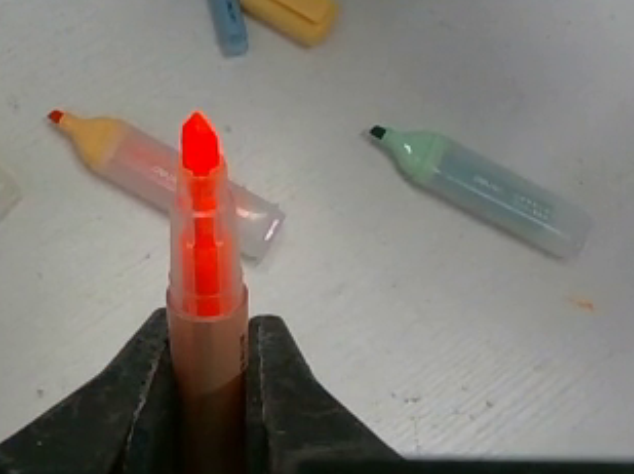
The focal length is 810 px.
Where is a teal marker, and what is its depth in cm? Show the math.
Pixel: (481, 189)
Endpoints: (369, 129), (583, 242)
Apparent span = √((583 − 369)² + (242 − 129)²) = 242 px
Actual span ≈ 10.6 cm
Depth = focal length × actual span ÷ apparent span = 810 × 10.6 ÷ 242 = 35.5 cm
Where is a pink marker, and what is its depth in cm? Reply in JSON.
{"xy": [161, 169], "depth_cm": 32.2}
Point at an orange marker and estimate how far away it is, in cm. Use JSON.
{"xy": [200, 282], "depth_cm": 10.6}
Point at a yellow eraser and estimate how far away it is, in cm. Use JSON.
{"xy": [290, 1], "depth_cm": 34.4}
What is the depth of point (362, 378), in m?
0.329
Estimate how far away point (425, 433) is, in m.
0.328
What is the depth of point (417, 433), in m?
0.327
